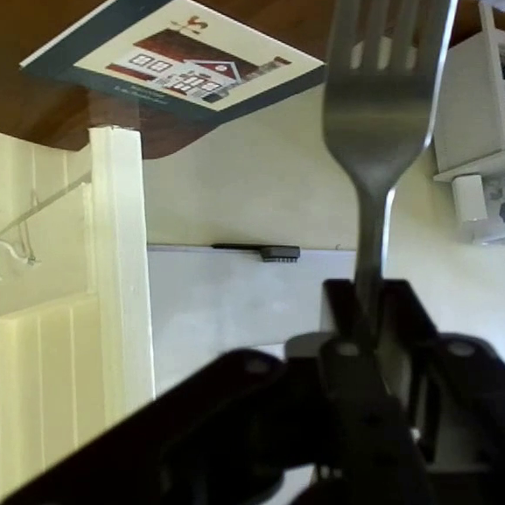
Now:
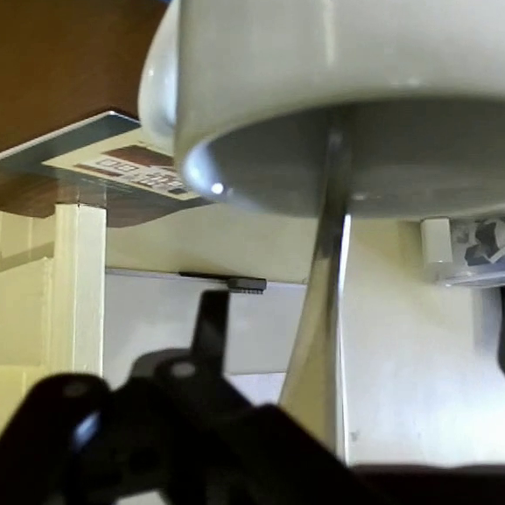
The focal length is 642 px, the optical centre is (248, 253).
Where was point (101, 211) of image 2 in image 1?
[135, 133]
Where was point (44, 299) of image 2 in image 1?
[85, 226]
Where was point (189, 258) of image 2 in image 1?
[220, 230]
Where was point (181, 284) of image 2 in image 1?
[214, 256]
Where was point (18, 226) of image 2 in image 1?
[53, 167]
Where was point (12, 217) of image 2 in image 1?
[46, 155]
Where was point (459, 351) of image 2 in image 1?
[500, 310]
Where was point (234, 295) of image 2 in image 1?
[268, 265]
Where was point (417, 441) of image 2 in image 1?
hidden
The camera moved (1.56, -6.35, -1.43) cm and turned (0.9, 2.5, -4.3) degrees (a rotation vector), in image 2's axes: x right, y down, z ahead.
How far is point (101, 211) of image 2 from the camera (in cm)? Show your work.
Same point in image 1: (135, 133)
Lens distortion: small
Without the rotation = (135, 133) rotated by (-0.9, -2.5, 4.3) degrees = (115, 133)
Shift in y = 133 - 211 = -78 px
Pixels from centre = 133 - 253 = -120 px
Depth = (focal length * move down - pixels from centre * move ahead) / shift = (642 * (-6.35) - (-120) * (-1.43)) / (-78) = (-4076.7 - 171.6) / (-78) = -4248.3 / (-78) = 54.5 cm
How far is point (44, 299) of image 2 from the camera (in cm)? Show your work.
Same point in image 1: (85, 226)
Lens distortion: small
Without the rotation = (85, 226) rotated by (-0.9, -2.5, 4.3) degrees = (57, 222)
Shift in y = 222 - 299 = -77 px
Pixels from centre = 222 - 253 = -31 px
Depth = (focal length * move down - pixels from centre * move ahead) / shift = (642 * (-6.35) - (-31) * (-1.43)) / (-77) = (-4076.7 - 44.33) / (-77) = -4121.03 / (-77) = 53.5 cm
